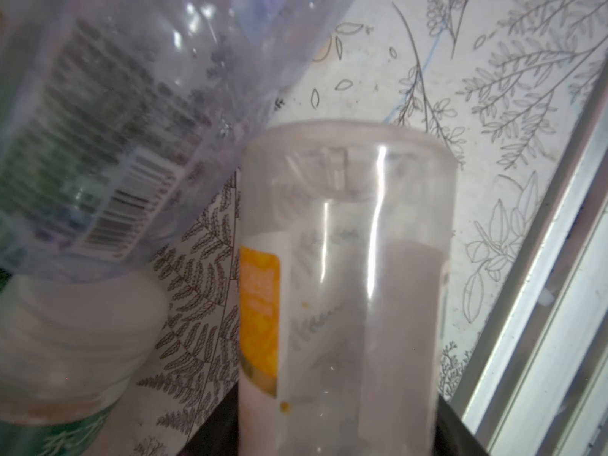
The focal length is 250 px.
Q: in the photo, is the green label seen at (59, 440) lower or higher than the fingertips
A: lower
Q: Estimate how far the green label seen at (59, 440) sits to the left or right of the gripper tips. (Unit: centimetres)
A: 7.9 cm to the left
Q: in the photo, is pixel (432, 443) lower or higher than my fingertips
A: lower
